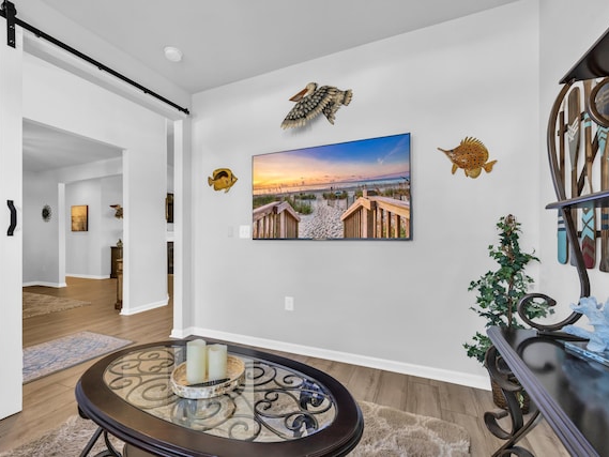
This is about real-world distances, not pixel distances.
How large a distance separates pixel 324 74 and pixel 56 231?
22.7ft

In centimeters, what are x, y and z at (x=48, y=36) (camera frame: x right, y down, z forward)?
(-166, -125, 202)

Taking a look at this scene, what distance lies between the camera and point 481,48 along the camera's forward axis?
7.34 ft

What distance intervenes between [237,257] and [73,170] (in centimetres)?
557

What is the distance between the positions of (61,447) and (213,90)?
3071 mm

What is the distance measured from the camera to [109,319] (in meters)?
4.01

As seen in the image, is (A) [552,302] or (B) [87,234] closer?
(A) [552,302]

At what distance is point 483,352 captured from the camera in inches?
77.1

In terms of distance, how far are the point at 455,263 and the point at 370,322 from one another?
79 cm

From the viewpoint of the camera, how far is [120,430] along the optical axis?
0.98 meters

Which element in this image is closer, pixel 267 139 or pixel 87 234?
pixel 267 139

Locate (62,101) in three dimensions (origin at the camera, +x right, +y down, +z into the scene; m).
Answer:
(-2.78, -1.47, 3.57)

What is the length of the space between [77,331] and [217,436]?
345cm

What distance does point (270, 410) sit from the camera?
112 centimetres

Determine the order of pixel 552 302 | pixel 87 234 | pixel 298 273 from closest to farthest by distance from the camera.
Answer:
pixel 552 302
pixel 298 273
pixel 87 234

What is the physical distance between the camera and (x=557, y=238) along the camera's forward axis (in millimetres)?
1817

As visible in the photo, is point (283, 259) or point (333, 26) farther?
point (283, 259)

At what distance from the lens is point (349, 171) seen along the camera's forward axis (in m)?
2.59

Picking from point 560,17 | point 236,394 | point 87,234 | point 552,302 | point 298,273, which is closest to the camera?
point 552,302

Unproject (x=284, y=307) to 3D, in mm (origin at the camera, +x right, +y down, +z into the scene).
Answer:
(-187, 722, 2883)

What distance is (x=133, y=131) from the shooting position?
440 centimetres

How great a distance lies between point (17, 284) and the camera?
1868 mm

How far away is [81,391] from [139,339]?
7.42 feet
